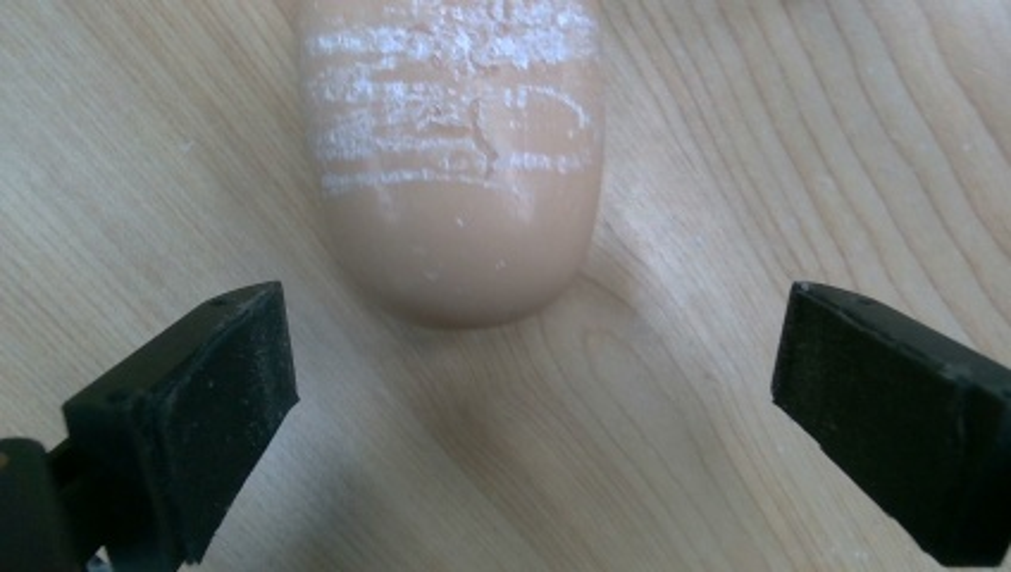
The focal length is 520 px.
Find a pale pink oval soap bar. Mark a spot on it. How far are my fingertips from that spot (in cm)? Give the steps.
Where the fingertips would meet: pixel (545, 315), depth ~ 11.2 cm
Pale pink oval soap bar: pixel (454, 84), depth ~ 8.8 cm
Ahead = object depth - fingertip depth = 8.8 - 11.2 = -2.4 cm
Right of the fingertips ~ -1.7 cm
Down from the fingertips ~ -4.1 cm
Straight-line distance = sqrt(ahead**2 + right**2 + down**2) = sqrt((-2.4)**2 + (-1.7)**2 + (-4.1)**2) = 5.0 cm
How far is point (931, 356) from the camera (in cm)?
6.5
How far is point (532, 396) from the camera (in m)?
0.128
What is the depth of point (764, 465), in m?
0.137
